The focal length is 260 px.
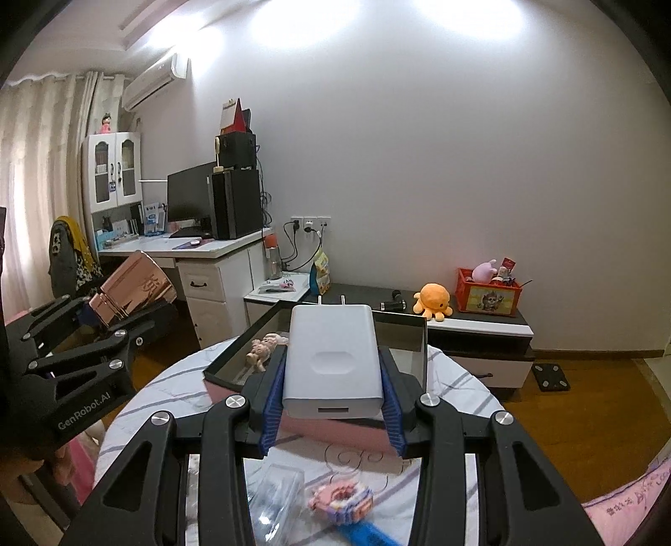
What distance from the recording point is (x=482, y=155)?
1023 millimetres

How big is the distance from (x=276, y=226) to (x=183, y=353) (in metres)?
1.066

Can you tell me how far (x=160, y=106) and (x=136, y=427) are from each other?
2419 millimetres

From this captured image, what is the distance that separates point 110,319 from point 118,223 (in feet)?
8.185

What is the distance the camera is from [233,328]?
1.246m

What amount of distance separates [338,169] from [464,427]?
1.400 meters

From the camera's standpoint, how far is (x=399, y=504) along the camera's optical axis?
179 mm

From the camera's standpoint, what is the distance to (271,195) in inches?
57.55

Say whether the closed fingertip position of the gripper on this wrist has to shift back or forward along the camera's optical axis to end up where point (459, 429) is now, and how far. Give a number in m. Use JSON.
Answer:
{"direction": "back", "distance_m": 0.069}

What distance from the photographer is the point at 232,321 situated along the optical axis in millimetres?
1235

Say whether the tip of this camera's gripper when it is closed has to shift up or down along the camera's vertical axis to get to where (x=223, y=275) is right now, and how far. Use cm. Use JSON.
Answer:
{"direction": "up", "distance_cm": 9.6}

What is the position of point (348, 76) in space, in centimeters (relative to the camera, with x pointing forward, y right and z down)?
(105.9, 10.0, -114.7)

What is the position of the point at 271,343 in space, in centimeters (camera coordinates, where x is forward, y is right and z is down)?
(38.0, -8.9, 8.4)

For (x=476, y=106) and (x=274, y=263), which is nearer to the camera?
(x=476, y=106)

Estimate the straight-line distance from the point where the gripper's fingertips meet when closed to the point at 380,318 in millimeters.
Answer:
321

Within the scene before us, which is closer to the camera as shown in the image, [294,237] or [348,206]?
[348,206]

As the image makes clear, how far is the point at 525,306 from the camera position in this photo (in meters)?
1.220

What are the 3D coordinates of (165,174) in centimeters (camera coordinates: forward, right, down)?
(166.5, -135.8, -93.3)

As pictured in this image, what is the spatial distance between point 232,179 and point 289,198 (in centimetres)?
37.0

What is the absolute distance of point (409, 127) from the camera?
42.95 inches

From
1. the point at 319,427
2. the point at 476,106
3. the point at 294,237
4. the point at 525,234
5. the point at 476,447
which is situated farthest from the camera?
the point at 294,237

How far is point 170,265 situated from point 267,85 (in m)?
1.210

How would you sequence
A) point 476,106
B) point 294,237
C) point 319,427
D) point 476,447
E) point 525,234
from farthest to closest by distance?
1. point 294,237
2. point 525,234
3. point 476,106
4. point 319,427
5. point 476,447

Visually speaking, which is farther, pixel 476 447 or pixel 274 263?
pixel 274 263

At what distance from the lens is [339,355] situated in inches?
3.90

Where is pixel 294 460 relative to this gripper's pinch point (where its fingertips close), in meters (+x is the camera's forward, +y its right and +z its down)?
(0.109, -0.041, 0.153)

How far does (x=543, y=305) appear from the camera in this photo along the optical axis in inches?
46.15
